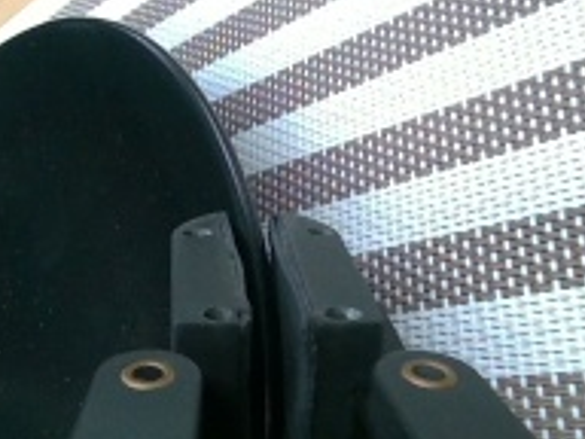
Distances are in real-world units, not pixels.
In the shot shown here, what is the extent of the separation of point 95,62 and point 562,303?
0.393ft

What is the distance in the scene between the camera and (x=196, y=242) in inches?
3.67

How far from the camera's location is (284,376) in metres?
0.085

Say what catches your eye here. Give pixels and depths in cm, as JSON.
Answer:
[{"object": "plate", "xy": [22, 263], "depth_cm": 17.8}]

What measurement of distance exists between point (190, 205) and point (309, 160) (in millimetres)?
26

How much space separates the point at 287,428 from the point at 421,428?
2.4 cm

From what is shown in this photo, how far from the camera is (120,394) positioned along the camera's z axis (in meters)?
0.064

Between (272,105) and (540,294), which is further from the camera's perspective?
(272,105)

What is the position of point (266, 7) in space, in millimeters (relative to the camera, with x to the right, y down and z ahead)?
(-6, -49, 155)

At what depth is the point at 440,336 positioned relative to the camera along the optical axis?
10.6 centimetres

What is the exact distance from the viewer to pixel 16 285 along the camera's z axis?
0.178 meters

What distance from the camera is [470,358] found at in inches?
4.03

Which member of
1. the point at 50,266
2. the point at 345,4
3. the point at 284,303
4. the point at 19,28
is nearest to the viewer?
the point at 284,303

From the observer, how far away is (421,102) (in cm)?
12.1

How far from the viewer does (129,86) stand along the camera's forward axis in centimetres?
15.3

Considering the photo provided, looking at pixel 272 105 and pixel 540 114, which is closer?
pixel 540 114

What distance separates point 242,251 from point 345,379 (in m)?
0.028

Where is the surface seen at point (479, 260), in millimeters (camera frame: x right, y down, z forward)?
(28, 6, 106)
